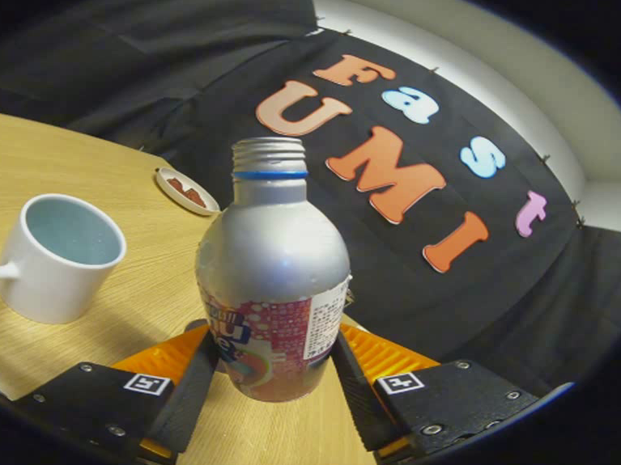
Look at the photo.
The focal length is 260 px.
[INFO] the silver bottle near (270, 281) range from camera: 8.7 cm
[INFO] camera depth of point (328, 266): 9.6 cm
[INFO] deeper object, point (445, 369) vs point (350, 366): Point (350, 366)
[INFO] point (223, 336) observed depth: 10.1 cm
[INFO] depth at point (260, 217): 9.3 cm
[INFO] point (231, 301) observed depth: 8.9 cm
[INFO] distance from camera to point (304, 298): 9.1 cm
